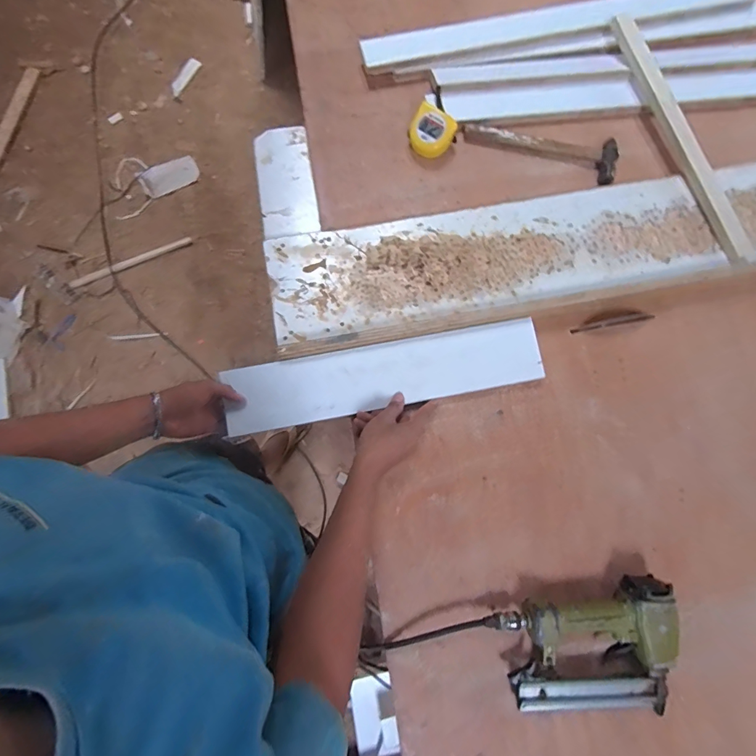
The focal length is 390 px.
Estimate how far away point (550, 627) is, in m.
0.514
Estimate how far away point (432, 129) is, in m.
0.682
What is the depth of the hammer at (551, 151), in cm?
72.7
